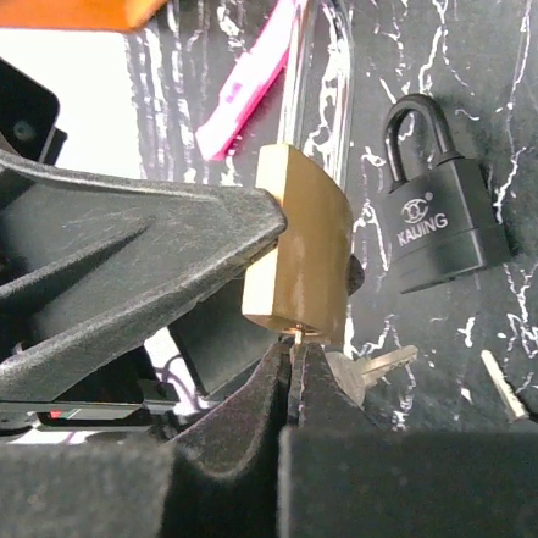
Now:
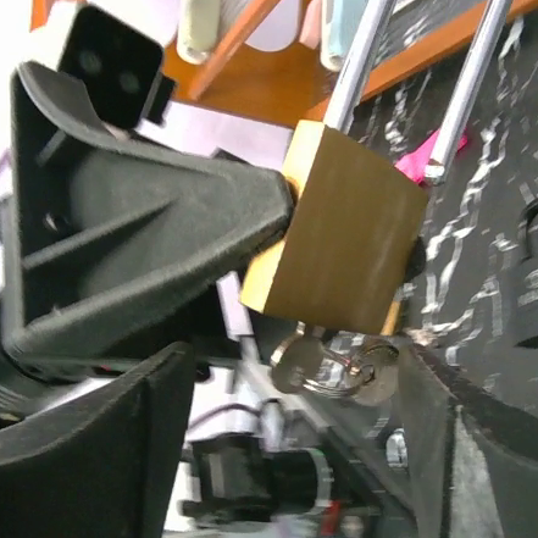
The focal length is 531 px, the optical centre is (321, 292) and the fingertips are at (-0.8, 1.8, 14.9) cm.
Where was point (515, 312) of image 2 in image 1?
[396, 251]
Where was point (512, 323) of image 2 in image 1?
[396, 264]
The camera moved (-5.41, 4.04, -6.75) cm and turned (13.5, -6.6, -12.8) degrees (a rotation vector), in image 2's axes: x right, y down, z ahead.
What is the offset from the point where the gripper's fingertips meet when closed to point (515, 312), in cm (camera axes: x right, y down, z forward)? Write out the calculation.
In image 1: (396, 251)
Lens distortion: small
With the camera's turn undone = (396, 251) rotated by (-13.5, 6.6, 12.8) degrees = (454, 402)
Shift in y = 402 − 312 = 90 px
Pixels from centre = 402 − 292 = 110 px
Depth = (focal length × move down − pixels from centre × move ahead) ÷ shift = (531 × 4.04 − 110 × (-6.75)) ÷ 90 = (2145.24 − (-742.5)) ÷ 90 = 2887.74 ÷ 90 = 32.1 cm
Right of the camera = (x − centre x) × depth ÷ focal length = (515 − 321) × 32.1 ÷ 531 = 11.7 cm
Down from the camera = (y − centre y) × depth ÷ focal length = (312 − 292) × 32.1 ÷ 531 = 1.2 cm
Offset = (right, down, depth) − fingertips = (11.7, 1.2, 32.1) − (-0.8, 1.8, 14.9) = (12.5, -0.6, 17.2) cm
Would closing now pinch that exact spot? no
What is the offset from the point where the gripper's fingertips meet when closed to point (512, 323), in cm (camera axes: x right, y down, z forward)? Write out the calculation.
In image 1: (396, 264)
Lens distortion: small
With the camera's turn undone = (396, 264) rotated by (-13.5, 6.6, 12.8) degrees = (452, 416)
Shift in y = 416 − 323 = 93 px
Pixels from centre = 416 − 292 = 124 px
Depth = (focal length × move down − pixels from centre × move ahead) ÷ shift = (531 × 4.04 − 124 × (-6.75)) ÷ 93 = (2145.24 − (-837)) ÷ 93 = 2982.24 ÷ 93 = 32.1 cm
Right of the camera = (x − centre x) × depth ÷ focal length = (512 − 321) × 32.1 ÷ 531 = 11.5 cm
Down from the camera = (y − centre y) × depth ÷ focal length = (323 − 292) × 32.1 ÷ 531 = 1.9 cm
Offset = (right, down, depth) − fingertips = (11.5, 1.9, 32.1) − (-0.8, 1.8, 14.9) = (12.3, 0.1, 17.2) cm
Would closing now pinch that exact spot? no
